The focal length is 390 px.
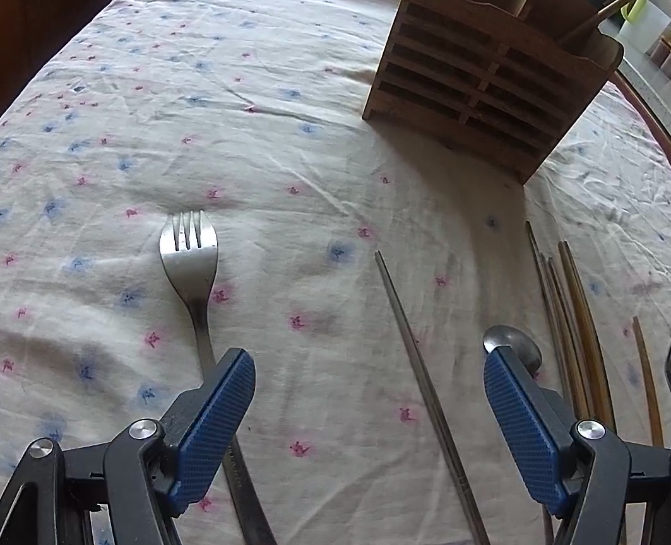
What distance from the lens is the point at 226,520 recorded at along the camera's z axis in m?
0.128

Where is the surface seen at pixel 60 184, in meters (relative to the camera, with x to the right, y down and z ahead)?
(-0.162, -0.048, 0.182)

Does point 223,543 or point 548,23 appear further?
point 548,23

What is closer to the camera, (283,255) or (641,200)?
(283,255)

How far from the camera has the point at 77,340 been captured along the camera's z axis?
0.147 metres

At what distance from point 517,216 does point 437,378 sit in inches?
5.65

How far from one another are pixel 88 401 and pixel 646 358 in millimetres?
343

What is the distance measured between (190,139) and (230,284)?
104 mm

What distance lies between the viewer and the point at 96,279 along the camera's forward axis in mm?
163

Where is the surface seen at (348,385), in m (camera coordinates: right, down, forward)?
(0.005, 0.051, 0.169)

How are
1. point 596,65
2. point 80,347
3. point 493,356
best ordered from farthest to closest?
point 596,65, point 80,347, point 493,356

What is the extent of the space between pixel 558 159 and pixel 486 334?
8.71 inches

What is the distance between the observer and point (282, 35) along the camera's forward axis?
31.1cm

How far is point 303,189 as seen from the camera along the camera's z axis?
219mm

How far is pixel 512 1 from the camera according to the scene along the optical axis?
0.199 meters

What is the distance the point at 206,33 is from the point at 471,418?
36.0 cm

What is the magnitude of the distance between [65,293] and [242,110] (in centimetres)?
16.4

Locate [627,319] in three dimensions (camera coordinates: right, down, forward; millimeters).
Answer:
(218, 39, 232)

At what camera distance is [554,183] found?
29.1 cm

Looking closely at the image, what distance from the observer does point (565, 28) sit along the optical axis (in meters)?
0.210

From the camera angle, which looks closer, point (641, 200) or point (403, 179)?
point (403, 179)

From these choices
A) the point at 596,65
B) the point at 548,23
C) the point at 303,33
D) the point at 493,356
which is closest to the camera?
the point at 493,356

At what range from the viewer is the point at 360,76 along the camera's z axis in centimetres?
29.8
